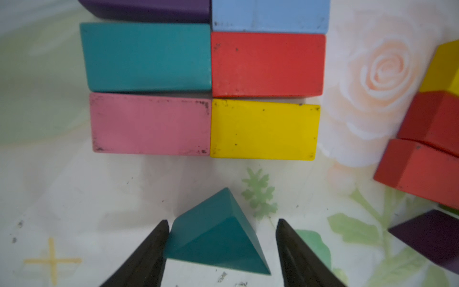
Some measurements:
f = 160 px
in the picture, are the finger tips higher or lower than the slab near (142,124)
In the picture, the finger tips appear lower than the slab near (142,124).
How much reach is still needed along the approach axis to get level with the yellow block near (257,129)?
Looks like 1.8 cm.
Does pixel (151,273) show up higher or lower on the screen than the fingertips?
In the image, pixel (151,273) appears lower than the fingertips.
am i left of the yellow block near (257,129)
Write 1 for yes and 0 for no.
1
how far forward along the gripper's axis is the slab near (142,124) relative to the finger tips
Approx. 1.4 cm.
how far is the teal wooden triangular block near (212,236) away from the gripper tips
That's about 2.3 cm.
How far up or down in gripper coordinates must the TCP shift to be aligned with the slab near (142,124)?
The gripper should go 5.7 cm up.
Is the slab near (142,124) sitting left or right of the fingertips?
The answer is left.
